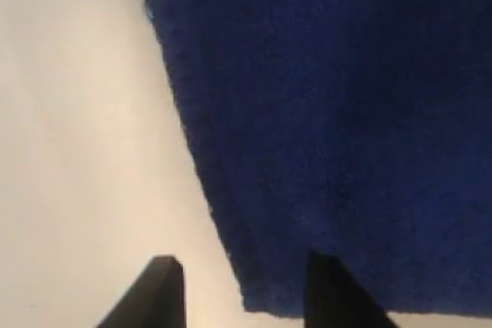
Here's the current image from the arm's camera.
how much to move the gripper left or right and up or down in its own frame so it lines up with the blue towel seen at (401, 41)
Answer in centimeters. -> right by 3.0 cm; up by 4.7 cm
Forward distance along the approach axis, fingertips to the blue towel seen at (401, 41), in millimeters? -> 17 mm
